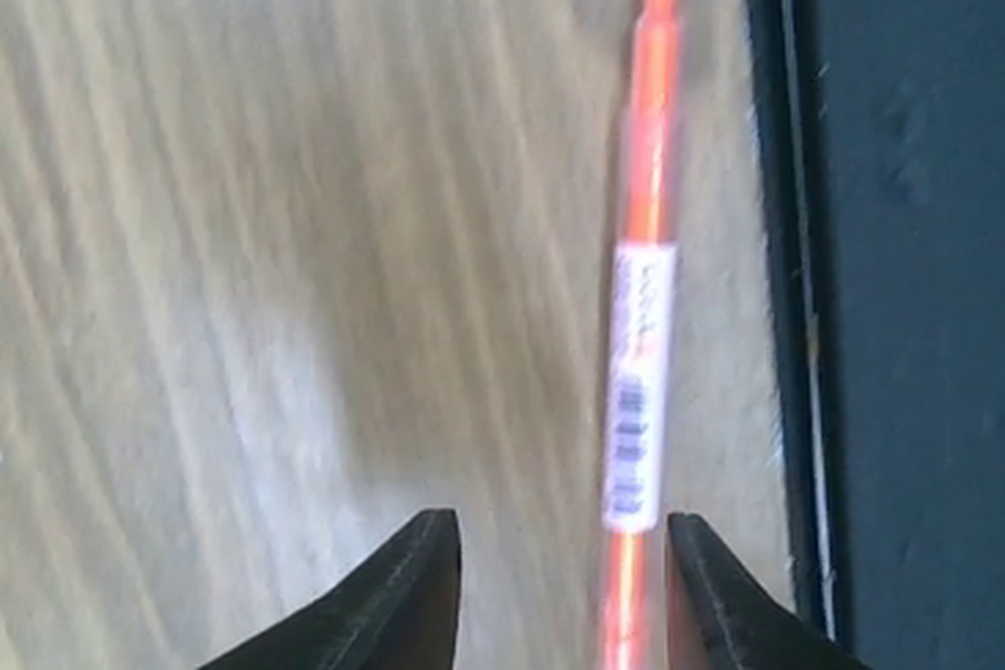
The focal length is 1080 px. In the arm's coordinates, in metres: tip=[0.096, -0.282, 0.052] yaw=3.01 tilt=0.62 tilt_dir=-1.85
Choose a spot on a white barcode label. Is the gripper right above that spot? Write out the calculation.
White barcode label: at (643, 264)
Where the gripper would land: (545, 453)
Gap right in the image ≈ 0.016 m
Gap up in the image ≈ 0.033 m
Image right, in the arm's axes = (cos(yaw), sin(yaw)) = (cos(3.01), sin(3.01)) = (-0.991, 0.131)
Image up, in the arm's axes = (-sin(yaw), cos(yaw)) = (-0.131, -0.991)
Move = gap right · image right + gap up · image up = 0.016 · (-0.991, 0.131) + 0.033 · (-0.131, -0.991) = (-0.020, -0.031) m
Goal = tip + move = (0.096, -0.282) + (-0.020, -0.031) = (0.076, -0.313) m
Distance to move = √((-0.020)² + (-0.031)²) = 0.037 m
Lined up (within 0.02 m)? 0.037 ≥ 0.02, so no
